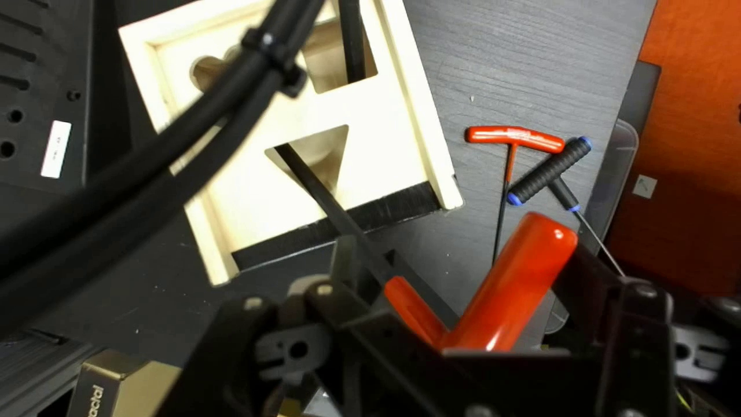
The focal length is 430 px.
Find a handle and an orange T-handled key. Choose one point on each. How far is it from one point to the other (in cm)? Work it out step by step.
Handle: at (577, 148), depth ≈ 34.2 cm
Orange T-handled key: at (516, 136), depth ≈ 34.0 cm
Gap in the image plane ≈ 5.1 cm
Depth gap = 34.2 − 34.0 = 0.2 cm
Straight-line distance = √(gap in the image plane² + depth gap²) = √(5.1² + 0.2²) = 5.1 cm
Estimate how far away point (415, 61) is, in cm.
21.1
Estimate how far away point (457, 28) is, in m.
0.342
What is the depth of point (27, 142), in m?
0.311
